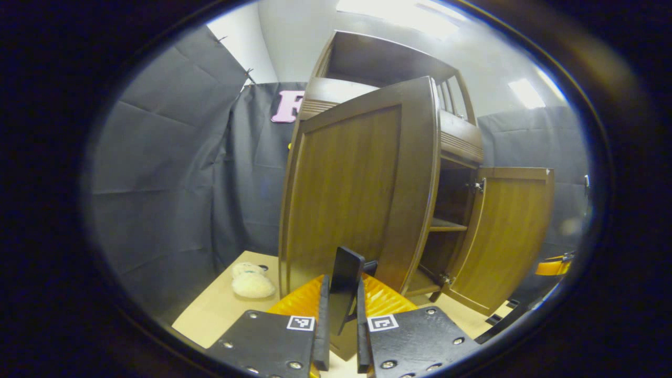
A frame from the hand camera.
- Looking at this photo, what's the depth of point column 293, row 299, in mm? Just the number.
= 76
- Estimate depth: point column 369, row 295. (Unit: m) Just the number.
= 0.080
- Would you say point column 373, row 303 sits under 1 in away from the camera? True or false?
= False.
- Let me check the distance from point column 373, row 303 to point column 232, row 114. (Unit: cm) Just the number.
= 77.6
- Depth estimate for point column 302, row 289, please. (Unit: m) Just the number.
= 0.092
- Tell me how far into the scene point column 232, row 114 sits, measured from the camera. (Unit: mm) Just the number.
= 532
